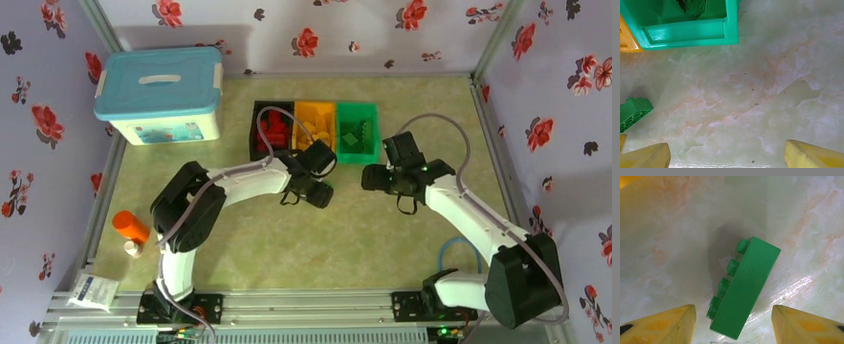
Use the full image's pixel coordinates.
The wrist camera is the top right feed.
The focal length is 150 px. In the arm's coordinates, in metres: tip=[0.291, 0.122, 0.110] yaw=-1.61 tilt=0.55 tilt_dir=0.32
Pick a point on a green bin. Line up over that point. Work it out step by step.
Green bin: pixel (689, 32)
Spot straight below the gripper: (742, 125)
Error right in the picture ≈ -0.051 m
Error up in the picture ≈ 0.108 m
Picture right, in the arm's axes = (cos(yaw), sin(yaw)) = (cos(-1.61), sin(-1.61)) = (-0.039, -0.999)
Picture up, in the arm's axes = (-sin(yaw), cos(yaw)) = (0.999, -0.039)
Move = error right · picture right + error up · picture up = -0.051 · (-0.039, -0.999) + 0.108 · (0.999, -0.039) = (0.110, 0.047) m
Goal = tip + move = (0.291, 0.122) + (0.110, 0.047) = (0.401, 0.169) m
Distance to move = √(0.110² + 0.047²) = 0.120 m
Lined up to begin with (within 0.02 m)? 0.120 ≥ 0.02, so no
